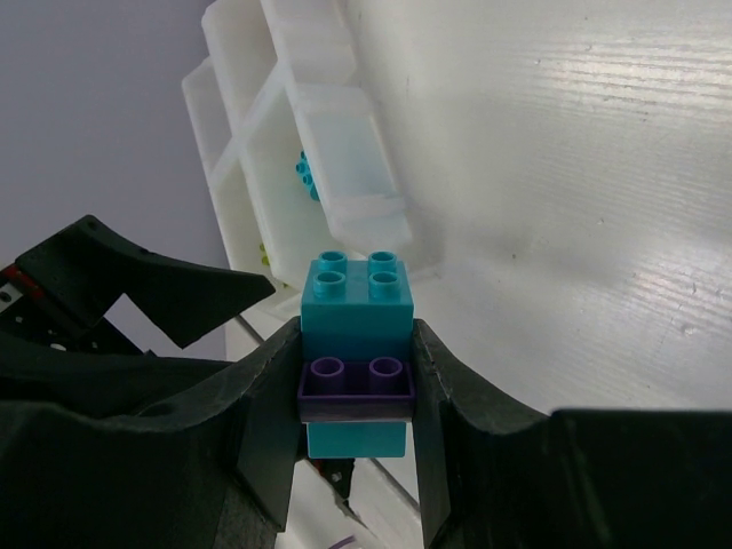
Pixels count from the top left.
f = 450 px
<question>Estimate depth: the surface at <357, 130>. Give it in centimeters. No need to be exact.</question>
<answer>Roughly 37 cm.</answer>
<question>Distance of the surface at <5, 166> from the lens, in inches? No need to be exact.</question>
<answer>Roughly 21 in.</answer>
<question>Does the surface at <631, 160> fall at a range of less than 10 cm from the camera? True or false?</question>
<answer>False.</answer>
